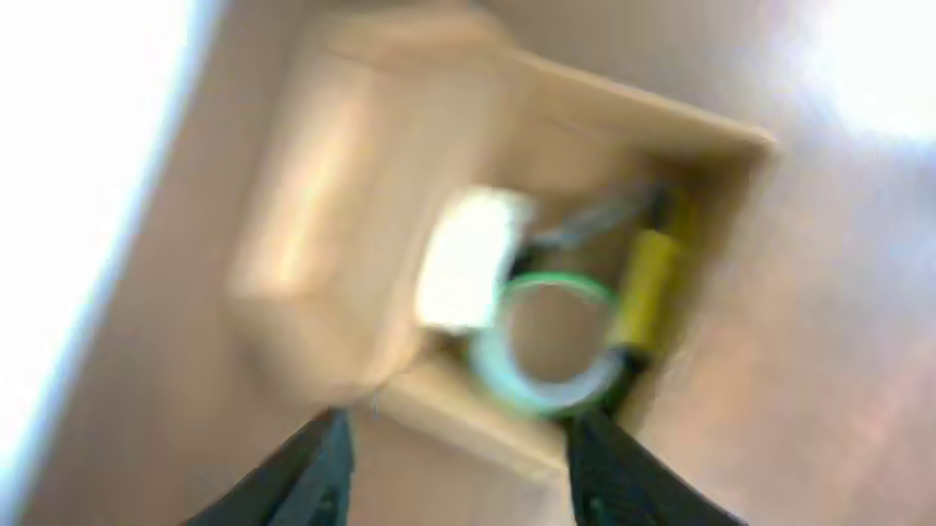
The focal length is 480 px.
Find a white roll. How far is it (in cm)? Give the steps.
Pixel: (471, 260)
Opposite edges: (441, 327), (495, 189)
Span in pixels = √((495 - 441)² + (327 - 189)²) = 148 px
Real span ≈ 9.3 cm
Distance = focal length · real span / span in pixels = 480 · 9.3 / 148 = 30.2 cm
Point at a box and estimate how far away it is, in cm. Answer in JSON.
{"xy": [367, 219], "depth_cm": 38.2}
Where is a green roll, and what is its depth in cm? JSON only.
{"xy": [549, 344], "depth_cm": 34.6}
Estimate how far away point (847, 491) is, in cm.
31.3
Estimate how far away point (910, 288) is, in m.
0.305
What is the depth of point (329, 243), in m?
0.371
